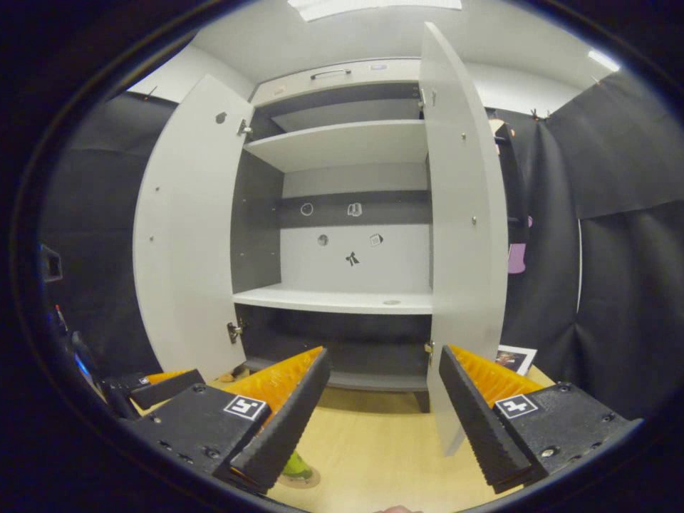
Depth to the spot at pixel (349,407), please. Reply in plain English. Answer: Measured from the camera, the spot at pixel (349,407) is 49.8 centimetres away.
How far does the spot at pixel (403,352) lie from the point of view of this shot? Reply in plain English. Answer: In camera coordinates, the spot at pixel (403,352) has a depth of 59.4 centimetres.
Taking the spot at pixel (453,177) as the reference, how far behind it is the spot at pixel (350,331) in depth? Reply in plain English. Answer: Along the optical axis, the spot at pixel (350,331) is offset behind the spot at pixel (453,177) by 55.4 centimetres.
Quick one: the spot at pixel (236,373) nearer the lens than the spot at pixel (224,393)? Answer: no
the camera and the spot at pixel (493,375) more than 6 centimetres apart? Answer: yes
